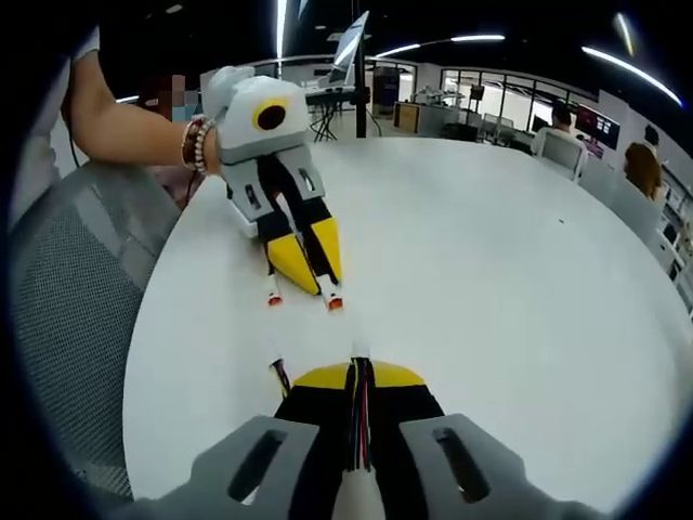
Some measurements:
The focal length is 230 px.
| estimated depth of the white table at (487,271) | 18.6 cm |
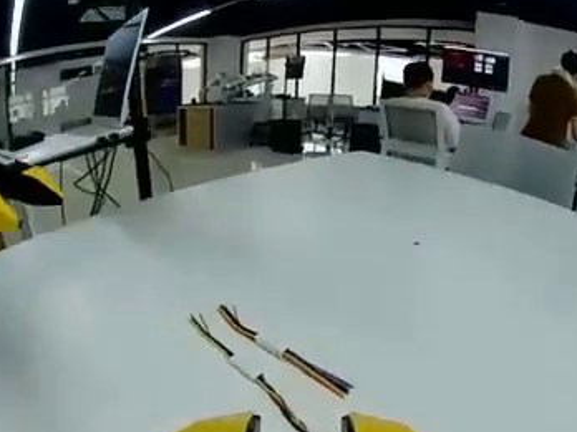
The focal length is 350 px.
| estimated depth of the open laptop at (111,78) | 71.0 cm |
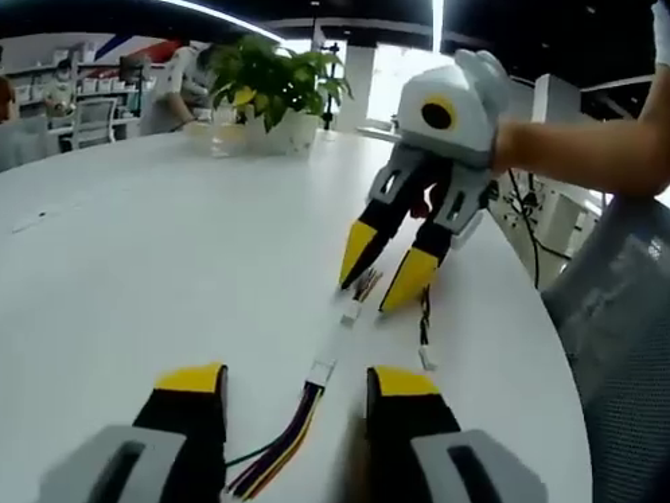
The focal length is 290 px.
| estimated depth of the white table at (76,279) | 15.4 cm |
